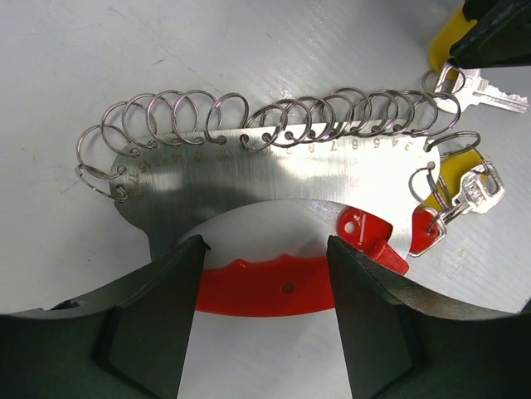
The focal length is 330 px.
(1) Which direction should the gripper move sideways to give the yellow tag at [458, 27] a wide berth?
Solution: left
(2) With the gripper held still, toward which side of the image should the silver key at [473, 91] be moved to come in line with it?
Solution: left
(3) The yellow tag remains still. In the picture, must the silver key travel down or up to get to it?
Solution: up
